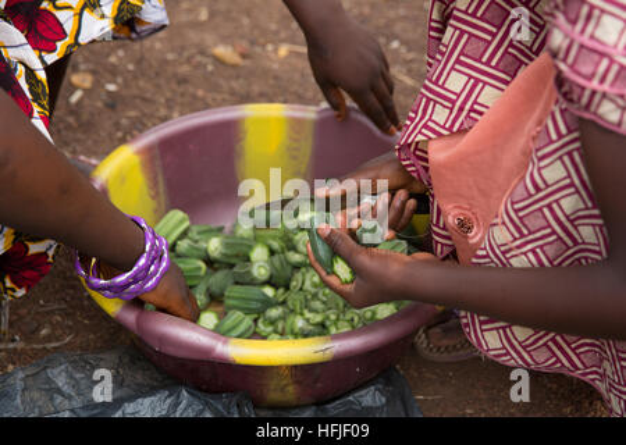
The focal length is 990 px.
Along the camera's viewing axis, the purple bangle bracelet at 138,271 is 0.91 m out.
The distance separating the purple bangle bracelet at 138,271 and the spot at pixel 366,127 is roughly 0.39 m.
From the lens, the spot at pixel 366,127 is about 1.19 m away.
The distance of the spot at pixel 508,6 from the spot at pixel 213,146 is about 0.49 m.
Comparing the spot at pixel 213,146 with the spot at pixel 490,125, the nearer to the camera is the spot at pixel 490,125.
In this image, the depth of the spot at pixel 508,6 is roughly 0.84 m.
